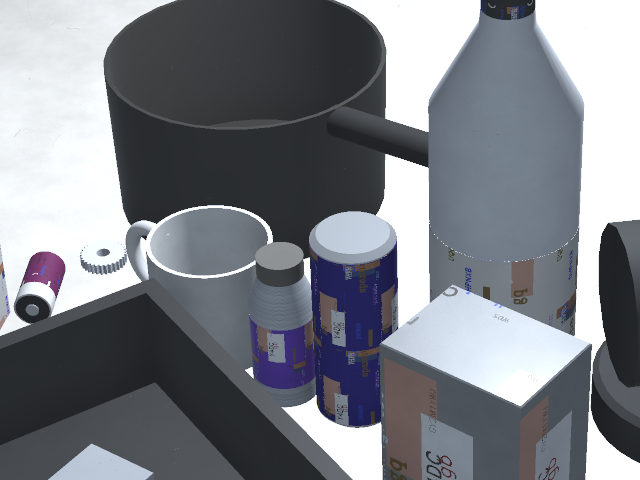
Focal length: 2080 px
- the gear at (103, 257) z distance from camera: 1.5 m
- the bottle at (507, 169) z-depth: 1.1 m
- the spot at pixel (236, 51)/the spot at pixel (331, 418) closer to camera: the spot at pixel (331, 418)
